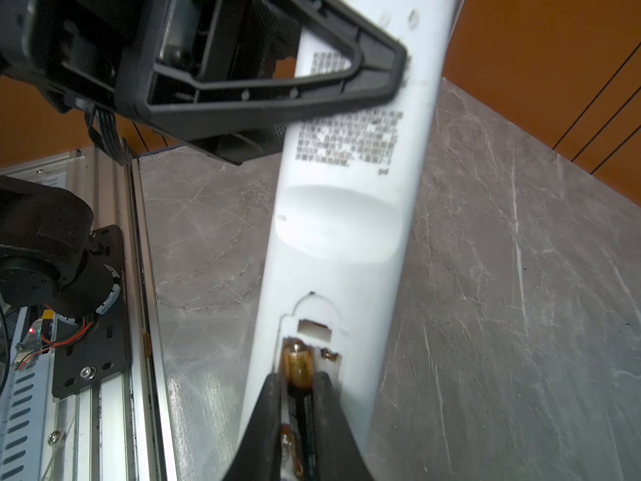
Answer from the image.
When the spot at column 30, row 445 and the held battery at column 297, row 359 are compared by camera distance, the farther is the spot at column 30, row 445.
The spot at column 71, row 164 lies at roughly 0.44 meters from the camera.
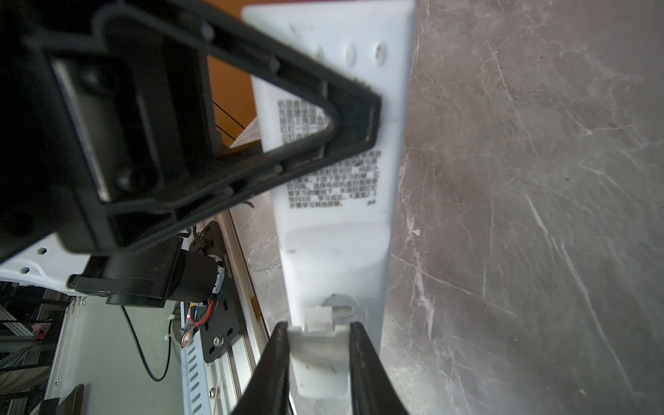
When the spot at column 184, row 385 and the spot at column 153, row 313 are compared by camera distance, the farther is the spot at column 153, row 313.
The spot at column 522, row 227 lies at roughly 0.19 meters from the camera.
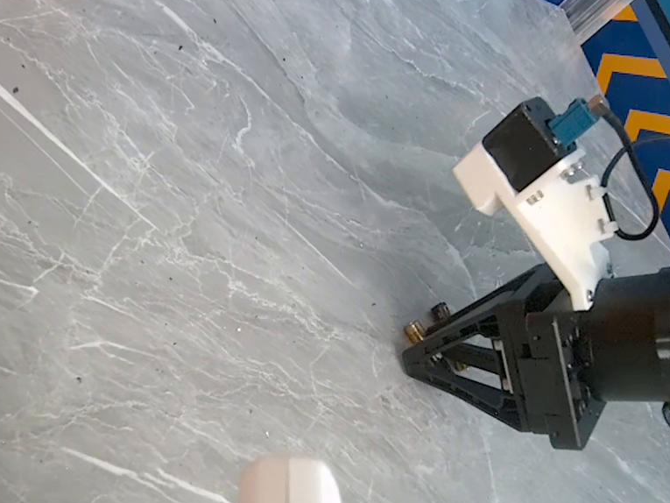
When the spot at column 456, row 228 and the spot at column 172, row 33 are compared by camera distance, the farther is the spot at column 456, row 228.
The spot at column 161, row 0 lies at roughly 0.38 meters from the camera.
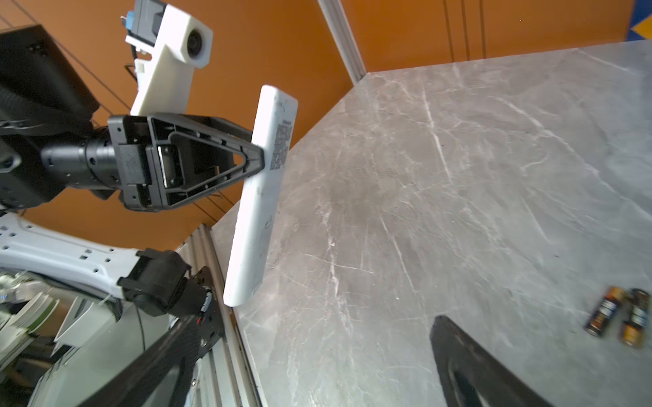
When the spot at column 560, row 381 and the table at column 459, row 177 are compared by camera distance, the farther is the table at column 459, row 177.
The spot at column 567, row 144 lies at roughly 0.29 meters from the camera.
